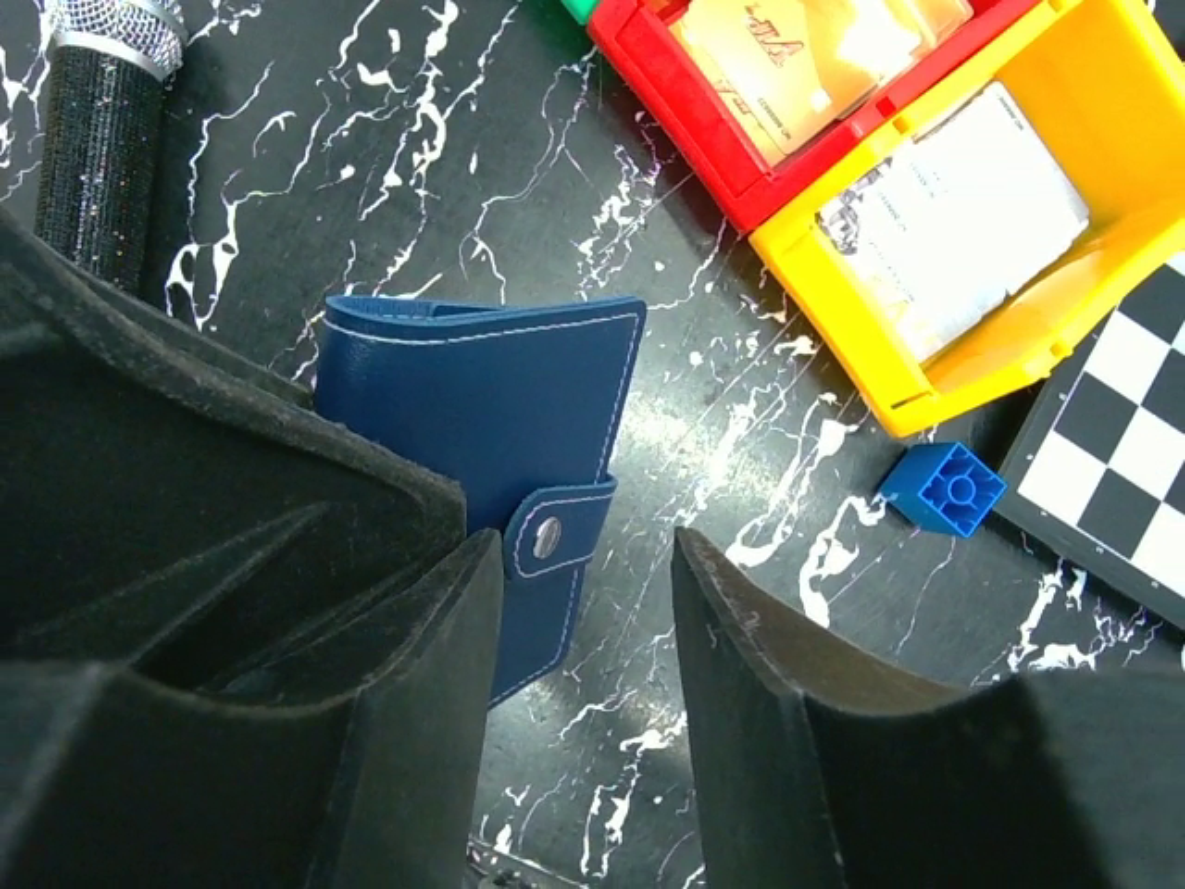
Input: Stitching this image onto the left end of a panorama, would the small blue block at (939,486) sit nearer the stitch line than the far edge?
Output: yes
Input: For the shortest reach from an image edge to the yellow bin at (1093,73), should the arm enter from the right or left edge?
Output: right
